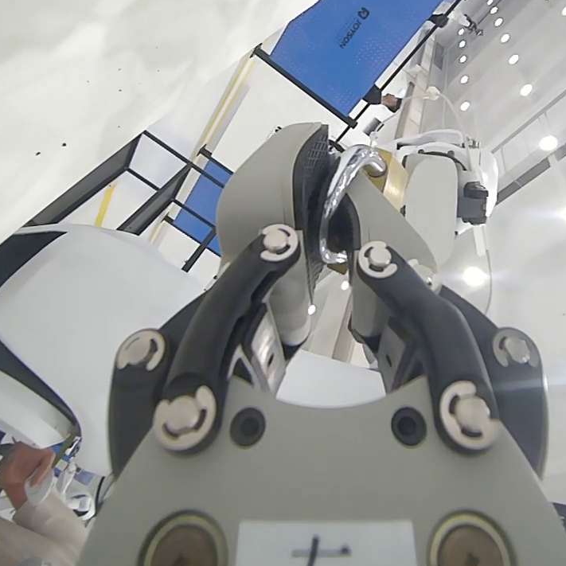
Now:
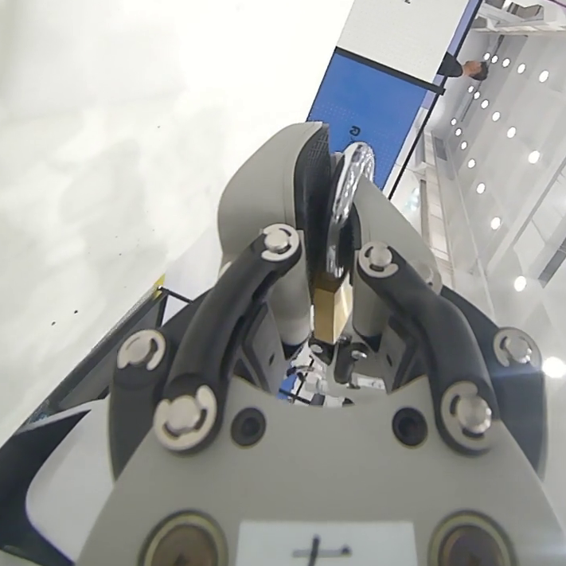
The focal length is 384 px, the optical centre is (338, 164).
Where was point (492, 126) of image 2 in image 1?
[497, 47]
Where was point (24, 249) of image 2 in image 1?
[13, 62]
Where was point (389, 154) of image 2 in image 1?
[391, 48]
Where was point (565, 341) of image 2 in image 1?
[492, 258]
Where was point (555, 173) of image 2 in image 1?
[539, 111]
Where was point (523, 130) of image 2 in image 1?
[526, 59]
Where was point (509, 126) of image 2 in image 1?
[514, 52]
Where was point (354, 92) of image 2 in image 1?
out of view
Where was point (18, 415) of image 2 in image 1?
out of view
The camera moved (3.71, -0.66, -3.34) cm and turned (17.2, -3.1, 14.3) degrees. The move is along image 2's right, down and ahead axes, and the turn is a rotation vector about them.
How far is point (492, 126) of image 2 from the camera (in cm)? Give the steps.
Match in image 1: (497, 47)
Lens distortion: small
Corrected for the turn = (497, 47) rotated by (-17.2, 3.1, -14.3) degrees = (493, 127)
Disparity in x = 493 − 492 = 1 px, too small to triangulate
Estimated depth ≈ 1083.6 cm
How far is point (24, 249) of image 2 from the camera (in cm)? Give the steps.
Match in image 1: (13, 62)
Lens distortion: too large to triangulate
Estimated depth ≈ 17.3 cm
